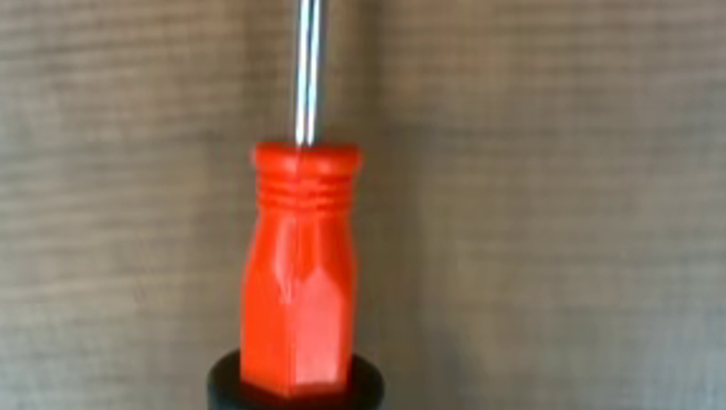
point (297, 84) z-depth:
3.2 inches
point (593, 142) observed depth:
3.4 inches
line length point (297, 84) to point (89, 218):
1.1 inches
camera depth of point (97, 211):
3.4 inches
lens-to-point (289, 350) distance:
3.0 inches
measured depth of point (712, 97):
3.4 inches
